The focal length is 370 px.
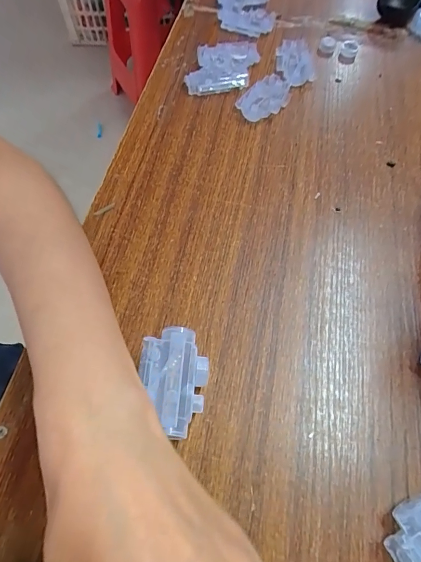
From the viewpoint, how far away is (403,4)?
462 millimetres

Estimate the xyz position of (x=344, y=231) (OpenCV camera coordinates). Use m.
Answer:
(0.117, -0.044, 0.324)

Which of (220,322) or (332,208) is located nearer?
(220,322)

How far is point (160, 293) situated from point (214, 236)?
70mm

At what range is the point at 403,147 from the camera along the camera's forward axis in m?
0.364

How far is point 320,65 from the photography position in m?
0.426

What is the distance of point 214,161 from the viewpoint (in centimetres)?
35.9

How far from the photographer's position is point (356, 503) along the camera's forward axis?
0.230m

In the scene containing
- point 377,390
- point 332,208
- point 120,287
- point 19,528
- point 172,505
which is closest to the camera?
point 172,505

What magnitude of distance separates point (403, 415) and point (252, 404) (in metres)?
0.105

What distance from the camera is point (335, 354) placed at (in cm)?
27.4

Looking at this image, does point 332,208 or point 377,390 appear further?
point 332,208

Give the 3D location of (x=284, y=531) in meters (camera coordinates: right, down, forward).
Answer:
(0.045, 0.151, 0.223)

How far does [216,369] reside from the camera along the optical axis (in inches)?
10.61

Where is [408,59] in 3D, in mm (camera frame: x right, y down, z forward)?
(236, -263, 439)

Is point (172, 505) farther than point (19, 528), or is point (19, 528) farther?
point (19, 528)

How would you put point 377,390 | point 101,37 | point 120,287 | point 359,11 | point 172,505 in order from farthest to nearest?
point 101,37
point 359,11
point 120,287
point 377,390
point 172,505

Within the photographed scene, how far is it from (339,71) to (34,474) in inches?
18.70

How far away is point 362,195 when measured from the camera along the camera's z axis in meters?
0.343

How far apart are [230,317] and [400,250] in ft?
0.523

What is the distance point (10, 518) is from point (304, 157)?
36.7cm

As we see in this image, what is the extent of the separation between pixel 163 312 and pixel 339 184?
204 millimetres

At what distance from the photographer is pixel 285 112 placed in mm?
390
